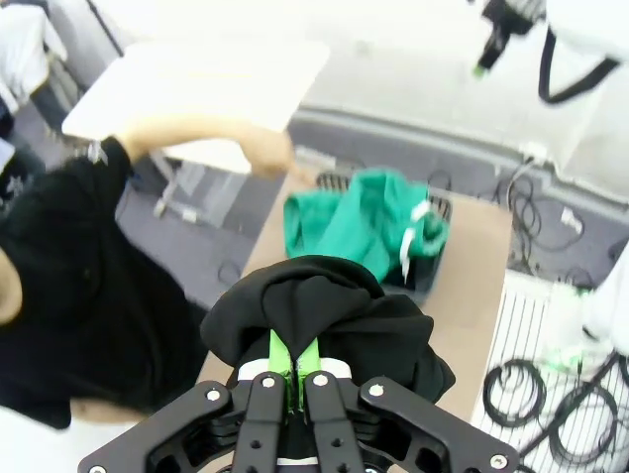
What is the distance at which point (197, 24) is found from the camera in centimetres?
186.2

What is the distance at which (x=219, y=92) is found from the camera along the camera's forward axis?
1205 millimetres

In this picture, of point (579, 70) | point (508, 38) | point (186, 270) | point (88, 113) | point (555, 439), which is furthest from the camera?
point (186, 270)

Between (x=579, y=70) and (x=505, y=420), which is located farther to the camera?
(x=579, y=70)

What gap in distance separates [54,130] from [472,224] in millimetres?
3457

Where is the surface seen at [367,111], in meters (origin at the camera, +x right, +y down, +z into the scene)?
(0.324, -0.758, 2.081)

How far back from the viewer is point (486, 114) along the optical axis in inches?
66.21

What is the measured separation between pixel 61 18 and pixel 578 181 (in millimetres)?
3923

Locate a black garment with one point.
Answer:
(325,315)

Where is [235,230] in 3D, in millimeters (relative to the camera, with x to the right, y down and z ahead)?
(-451, -34, 2013)

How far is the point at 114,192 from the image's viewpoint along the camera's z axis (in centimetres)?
64.5

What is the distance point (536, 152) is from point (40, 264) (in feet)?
7.01

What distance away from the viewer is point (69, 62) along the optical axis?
102.51 inches

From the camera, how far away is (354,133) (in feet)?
7.06

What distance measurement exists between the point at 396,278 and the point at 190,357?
1.852 ft

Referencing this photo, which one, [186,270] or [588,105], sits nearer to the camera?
[588,105]

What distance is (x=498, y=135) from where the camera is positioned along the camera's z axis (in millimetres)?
1759

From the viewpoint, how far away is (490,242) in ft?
2.55
